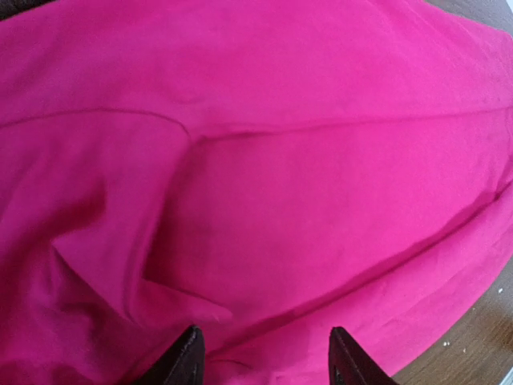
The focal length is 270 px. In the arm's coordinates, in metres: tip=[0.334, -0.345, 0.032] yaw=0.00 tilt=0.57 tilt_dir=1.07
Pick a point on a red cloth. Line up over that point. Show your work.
Red cloth: at (266, 172)
Where the gripper would land: (252, 321)
Offset right in the image ≈ 0.006 m
Offset up in the image ≈ 0.067 m
Image right, in the arm's axes = (cos(yaw), sin(yaw)) = (cos(0.00), sin(0.00)) = (1.000, 0.000)
Image up, in the arm's axes = (-sin(yaw), cos(yaw)) = (0.000, 1.000)
Move = offset right * image right + offset up * image up = 0.006 * (1.000, 0.000) + 0.067 * (0.000, 1.000) = (0.006, 0.067) m
Goal = tip + move = (0.334, -0.345) + (0.006, 0.067) = (0.340, -0.278) m
Distance to move = sqrt(0.006^2 + 0.067^2) = 0.067 m
Lined up before moving (within 0.02 m)? 0.067 >= 0.02, so no
